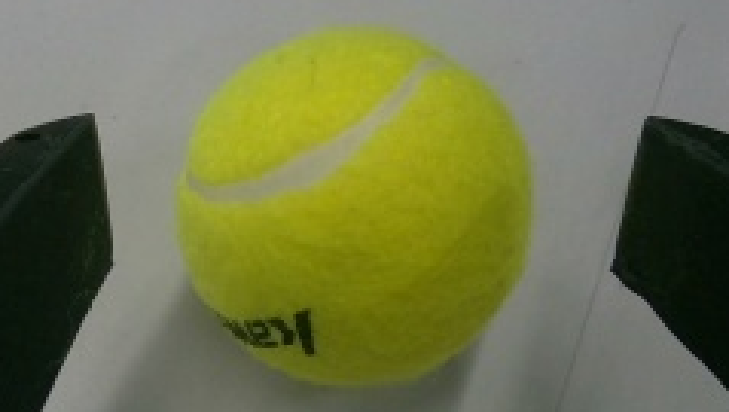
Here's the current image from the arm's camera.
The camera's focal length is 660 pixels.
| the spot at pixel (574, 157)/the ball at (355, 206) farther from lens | The spot at pixel (574, 157) |
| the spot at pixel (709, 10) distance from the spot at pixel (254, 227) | 0.208 meters |
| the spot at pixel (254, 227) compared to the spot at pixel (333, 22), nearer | The spot at pixel (254, 227) |
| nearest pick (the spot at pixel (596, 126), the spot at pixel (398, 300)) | The spot at pixel (398, 300) |
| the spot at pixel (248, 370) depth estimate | 0.143 meters |
